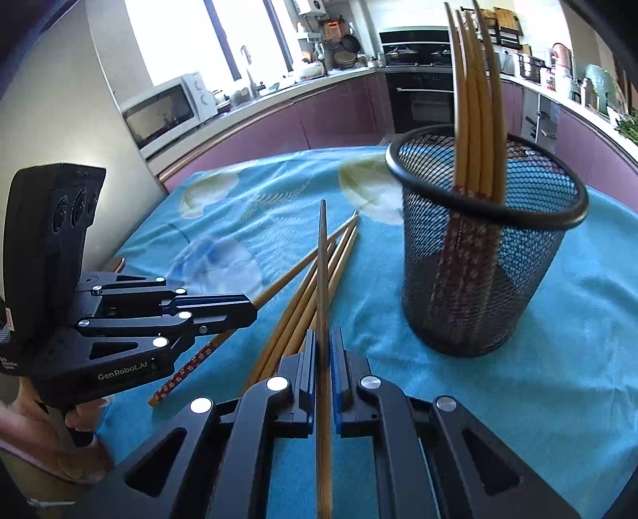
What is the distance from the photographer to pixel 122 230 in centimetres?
38.8

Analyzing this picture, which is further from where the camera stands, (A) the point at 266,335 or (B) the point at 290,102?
(B) the point at 290,102

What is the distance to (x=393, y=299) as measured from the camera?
0.154 metres

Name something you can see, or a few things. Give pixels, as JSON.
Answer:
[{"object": "plain darker chopstick", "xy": [322, 272]}, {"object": "mesh cup", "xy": [479, 319]}]

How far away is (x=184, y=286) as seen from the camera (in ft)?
0.718

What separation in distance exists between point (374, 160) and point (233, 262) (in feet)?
0.638

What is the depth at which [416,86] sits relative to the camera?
153.2 centimetres

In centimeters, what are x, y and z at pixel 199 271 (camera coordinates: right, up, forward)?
(-12.2, 0.5, 22.7)

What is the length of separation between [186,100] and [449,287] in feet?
3.388

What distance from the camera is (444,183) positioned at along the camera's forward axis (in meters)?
0.112

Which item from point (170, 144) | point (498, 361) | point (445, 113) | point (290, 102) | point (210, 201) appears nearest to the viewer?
point (498, 361)

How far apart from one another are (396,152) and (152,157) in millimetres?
862

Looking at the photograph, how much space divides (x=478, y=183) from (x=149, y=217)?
0.518 meters

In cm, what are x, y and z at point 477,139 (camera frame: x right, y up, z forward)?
(7.6, 6.7, 8.7)

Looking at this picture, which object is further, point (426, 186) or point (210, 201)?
point (210, 201)

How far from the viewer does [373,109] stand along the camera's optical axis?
1.803m

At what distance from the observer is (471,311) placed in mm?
97

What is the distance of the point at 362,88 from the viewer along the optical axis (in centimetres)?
151.8
